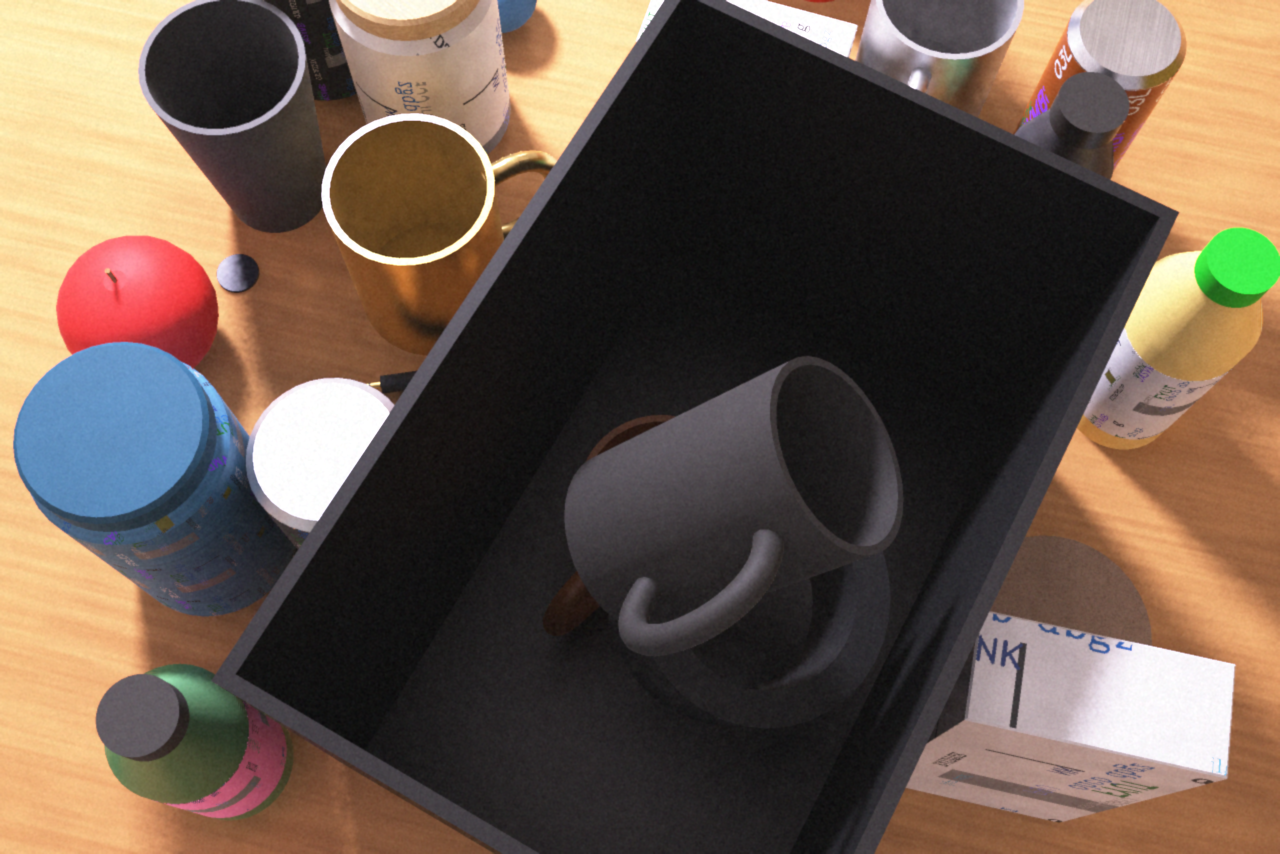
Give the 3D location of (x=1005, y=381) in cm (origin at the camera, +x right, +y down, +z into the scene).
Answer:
(17.0, -2.1, 64.4)

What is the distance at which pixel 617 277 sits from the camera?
2.089ft

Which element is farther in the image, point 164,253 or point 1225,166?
point 1225,166

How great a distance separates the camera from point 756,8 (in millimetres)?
715

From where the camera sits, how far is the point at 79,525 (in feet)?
1.71

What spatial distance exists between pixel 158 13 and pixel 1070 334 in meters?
0.52

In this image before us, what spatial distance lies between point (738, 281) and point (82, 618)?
1.163 ft

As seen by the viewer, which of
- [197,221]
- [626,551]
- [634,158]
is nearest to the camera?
[626,551]

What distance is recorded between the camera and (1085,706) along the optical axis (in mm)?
460

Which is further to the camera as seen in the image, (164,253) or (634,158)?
(164,253)

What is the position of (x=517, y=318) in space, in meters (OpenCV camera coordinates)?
(-0.046, -0.041, 0.520)

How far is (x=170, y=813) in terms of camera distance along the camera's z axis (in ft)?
2.04

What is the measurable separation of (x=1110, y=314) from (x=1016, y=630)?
0.11 meters

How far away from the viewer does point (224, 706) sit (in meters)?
0.54

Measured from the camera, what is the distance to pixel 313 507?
0.55 metres

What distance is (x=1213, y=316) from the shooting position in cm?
57.3

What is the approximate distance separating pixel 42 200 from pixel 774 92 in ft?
1.35
